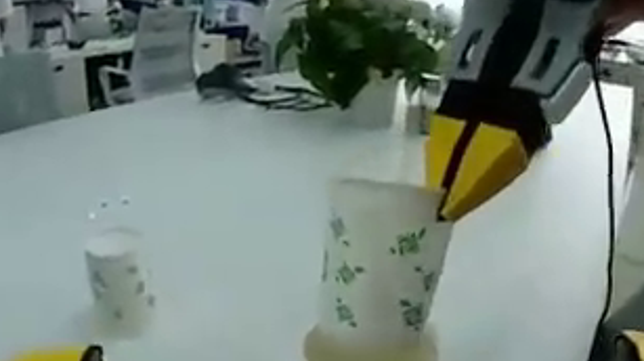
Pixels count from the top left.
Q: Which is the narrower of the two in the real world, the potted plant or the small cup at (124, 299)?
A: the small cup
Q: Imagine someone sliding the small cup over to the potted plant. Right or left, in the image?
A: right
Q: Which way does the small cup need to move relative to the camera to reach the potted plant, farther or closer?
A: farther
